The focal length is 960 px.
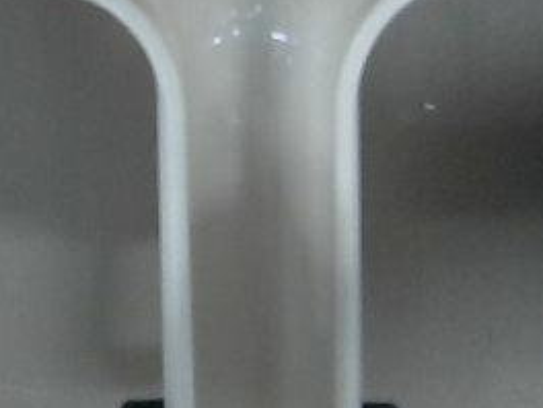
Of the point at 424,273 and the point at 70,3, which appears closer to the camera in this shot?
the point at 70,3

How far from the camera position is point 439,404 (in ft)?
0.826

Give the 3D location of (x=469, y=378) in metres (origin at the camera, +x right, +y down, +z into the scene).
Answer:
(0.051, 0.045, 0.250)

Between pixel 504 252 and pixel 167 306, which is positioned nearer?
pixel 167 306

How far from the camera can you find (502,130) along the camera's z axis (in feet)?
0.773

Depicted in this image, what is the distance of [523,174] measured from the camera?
239 millimetres

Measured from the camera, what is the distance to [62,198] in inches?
9.09

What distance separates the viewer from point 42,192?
0.230 m

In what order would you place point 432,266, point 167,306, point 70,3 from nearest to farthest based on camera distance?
1. point 167,306
2. point 70,3
3. point 432,266

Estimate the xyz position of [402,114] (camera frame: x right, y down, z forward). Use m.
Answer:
(0.031, -0.021, 0.233)

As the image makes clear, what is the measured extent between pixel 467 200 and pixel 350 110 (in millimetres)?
98

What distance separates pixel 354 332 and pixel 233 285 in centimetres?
2.0

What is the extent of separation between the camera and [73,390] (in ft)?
0.798

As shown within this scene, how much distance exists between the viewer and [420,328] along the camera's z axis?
24.6 cm

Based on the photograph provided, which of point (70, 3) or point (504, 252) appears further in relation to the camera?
point (504, 252)

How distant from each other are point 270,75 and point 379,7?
0.066ft

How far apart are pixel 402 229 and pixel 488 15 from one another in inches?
2.14

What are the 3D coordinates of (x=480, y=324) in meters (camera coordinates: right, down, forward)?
(0.052, 0.030, 0.247)

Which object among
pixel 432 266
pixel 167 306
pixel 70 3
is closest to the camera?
pixel 167 306

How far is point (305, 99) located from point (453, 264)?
104 mm

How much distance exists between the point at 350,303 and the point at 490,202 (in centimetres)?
10.0

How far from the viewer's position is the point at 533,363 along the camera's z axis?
0.251 meters

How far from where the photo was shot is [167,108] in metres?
0.149
